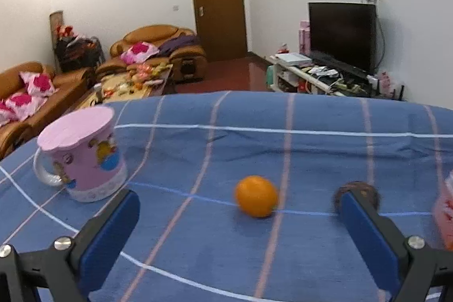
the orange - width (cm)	3.9
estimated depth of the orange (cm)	20.2
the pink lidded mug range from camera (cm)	21.0
